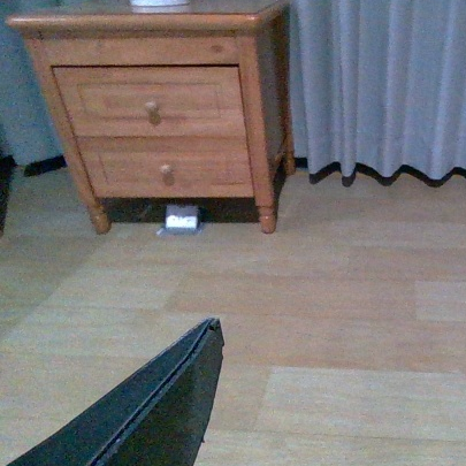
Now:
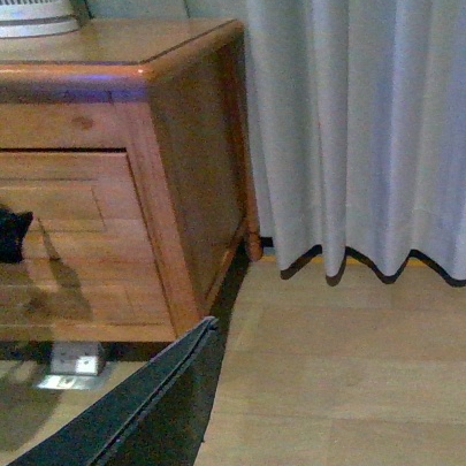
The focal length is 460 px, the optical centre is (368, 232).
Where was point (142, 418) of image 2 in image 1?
on the gripper
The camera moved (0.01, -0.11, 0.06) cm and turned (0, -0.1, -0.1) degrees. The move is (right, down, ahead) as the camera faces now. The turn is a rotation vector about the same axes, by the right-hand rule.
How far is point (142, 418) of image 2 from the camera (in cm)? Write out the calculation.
In image 1: it moves with the camera, so can't triangulate
Depth ~ 7.1 cm
